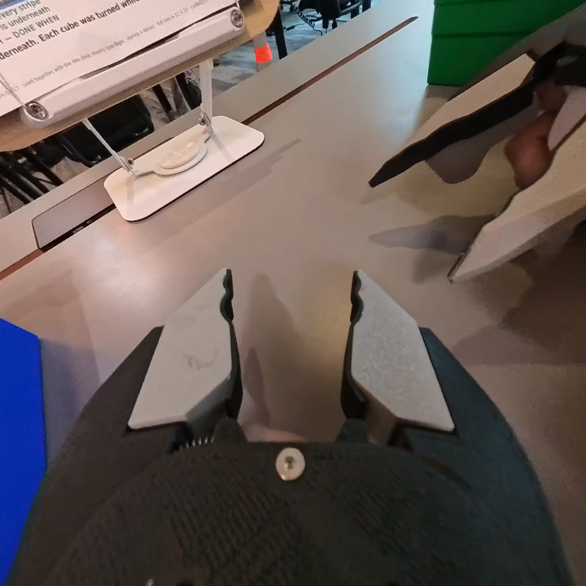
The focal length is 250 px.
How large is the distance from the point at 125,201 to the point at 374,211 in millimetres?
327

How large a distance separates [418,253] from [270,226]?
14.2 centimetres

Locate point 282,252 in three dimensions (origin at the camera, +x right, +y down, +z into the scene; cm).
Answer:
(-1.0, -3.8, 23.2)

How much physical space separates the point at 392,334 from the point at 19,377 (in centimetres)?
27.3

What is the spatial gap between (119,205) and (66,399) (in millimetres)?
253

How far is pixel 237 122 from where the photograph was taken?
398 mm

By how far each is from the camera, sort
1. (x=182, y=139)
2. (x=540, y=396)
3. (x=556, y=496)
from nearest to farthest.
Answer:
(x=556, y=496), (x=540, y=396), (x=182, y=139)

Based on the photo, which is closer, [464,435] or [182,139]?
[464,435]

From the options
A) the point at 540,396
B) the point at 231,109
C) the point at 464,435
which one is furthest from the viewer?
the point at 231,109

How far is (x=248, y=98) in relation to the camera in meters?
0.453

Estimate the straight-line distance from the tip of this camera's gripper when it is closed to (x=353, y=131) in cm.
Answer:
26.9

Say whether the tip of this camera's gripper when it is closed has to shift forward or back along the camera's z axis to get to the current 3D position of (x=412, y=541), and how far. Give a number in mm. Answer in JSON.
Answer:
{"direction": "back", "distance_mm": 112}

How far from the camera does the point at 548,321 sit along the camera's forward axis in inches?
6.04

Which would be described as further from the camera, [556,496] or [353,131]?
[353,131]

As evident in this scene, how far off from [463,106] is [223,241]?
0.217 m

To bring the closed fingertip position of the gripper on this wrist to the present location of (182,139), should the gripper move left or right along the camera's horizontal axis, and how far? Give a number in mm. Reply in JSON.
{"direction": "left", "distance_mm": 182}

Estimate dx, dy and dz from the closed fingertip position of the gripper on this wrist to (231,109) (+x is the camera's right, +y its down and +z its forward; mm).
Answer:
(-111, -316, 291)

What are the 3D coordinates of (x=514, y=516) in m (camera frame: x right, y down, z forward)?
(0.042, 0.042, 0.046)

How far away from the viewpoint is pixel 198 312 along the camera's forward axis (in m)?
0.097

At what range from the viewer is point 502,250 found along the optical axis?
11.4 cm

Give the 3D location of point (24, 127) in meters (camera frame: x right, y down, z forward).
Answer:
(-0.224, -0.138, 0.205)

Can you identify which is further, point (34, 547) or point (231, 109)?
point (231, 109)

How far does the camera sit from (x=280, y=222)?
255 millimetres

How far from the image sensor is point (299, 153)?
31.9cm

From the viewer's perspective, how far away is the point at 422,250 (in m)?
0.201

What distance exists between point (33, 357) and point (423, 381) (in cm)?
30.4

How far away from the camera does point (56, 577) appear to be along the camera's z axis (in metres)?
0.037
